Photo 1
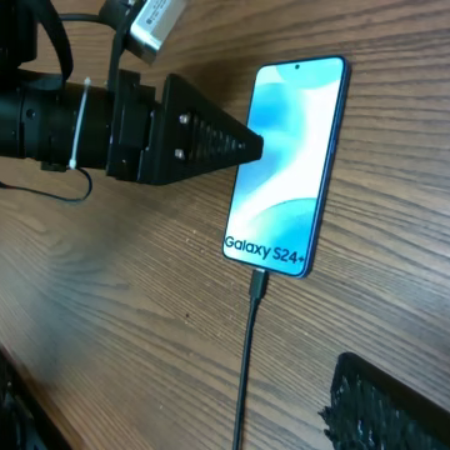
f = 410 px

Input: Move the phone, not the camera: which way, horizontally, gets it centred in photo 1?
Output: left
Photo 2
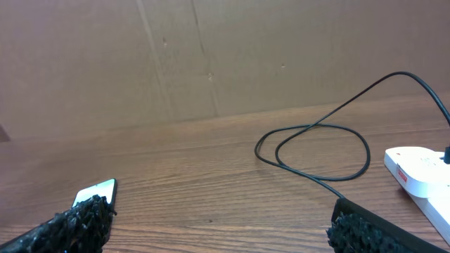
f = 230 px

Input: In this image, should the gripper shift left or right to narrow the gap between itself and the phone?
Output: left
